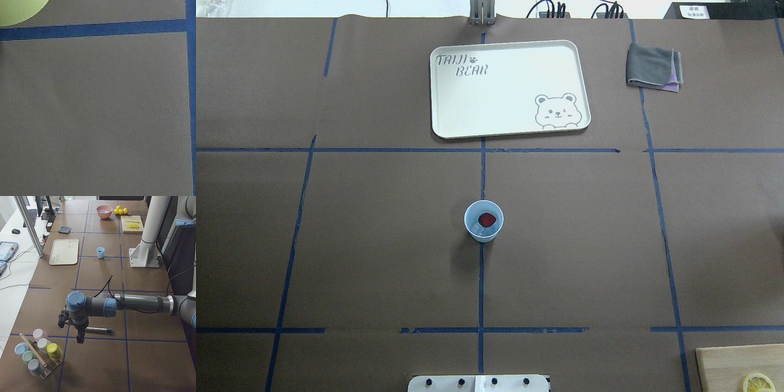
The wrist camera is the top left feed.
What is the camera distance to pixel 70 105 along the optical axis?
35.5 centimetres

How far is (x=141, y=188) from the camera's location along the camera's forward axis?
0.351 metres

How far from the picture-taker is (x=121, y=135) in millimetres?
352

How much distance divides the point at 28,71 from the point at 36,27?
0.036 m

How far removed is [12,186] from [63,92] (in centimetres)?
8.6

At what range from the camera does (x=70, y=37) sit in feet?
1.162

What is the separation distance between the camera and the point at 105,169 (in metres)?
0.354

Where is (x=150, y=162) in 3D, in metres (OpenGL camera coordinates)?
(0.042, -0.051, -0.350)

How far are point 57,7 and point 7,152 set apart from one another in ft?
0.404

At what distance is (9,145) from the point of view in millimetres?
361

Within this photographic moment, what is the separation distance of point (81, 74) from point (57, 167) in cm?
7.7

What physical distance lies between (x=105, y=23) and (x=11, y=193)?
0.157 m

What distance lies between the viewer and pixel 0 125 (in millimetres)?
361

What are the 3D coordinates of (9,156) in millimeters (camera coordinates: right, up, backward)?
(-71, -47, -361)

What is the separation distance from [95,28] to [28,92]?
0.244ft

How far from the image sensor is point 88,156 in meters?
0.355

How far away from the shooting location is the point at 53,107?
35.7 cm

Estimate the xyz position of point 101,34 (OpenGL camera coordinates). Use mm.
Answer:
(3, 50, -352)
